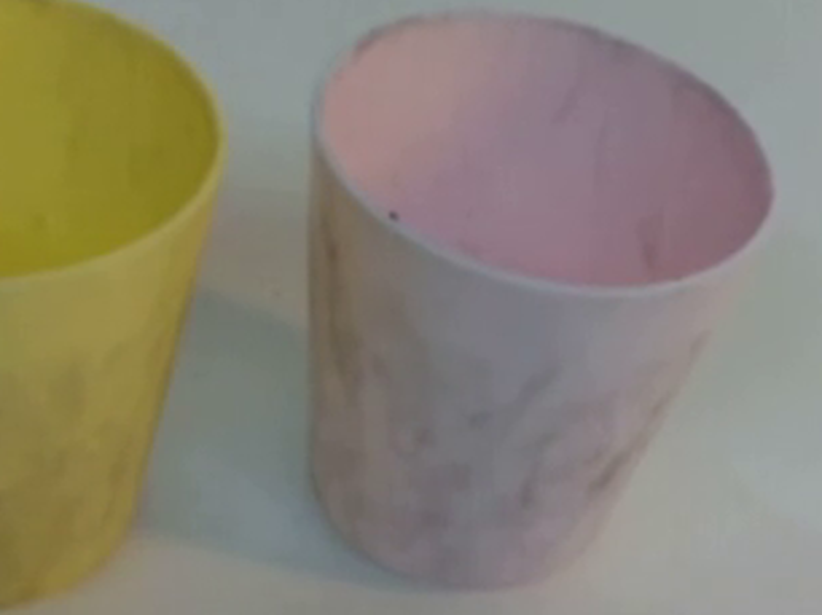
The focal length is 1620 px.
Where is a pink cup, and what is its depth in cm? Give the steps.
Position in the image: (541, 205)
Edge pixels: (542, 20), (542, 576)
Apparent size = 576 - 20 = 556 px
Physical size ≈ 10.2 cm
Depth = focal length × physical size / apparent size = 1620 × 10.2 / 556 = 29.7 cm
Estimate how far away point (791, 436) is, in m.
0.353
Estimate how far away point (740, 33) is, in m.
0.490
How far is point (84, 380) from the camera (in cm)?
24.2
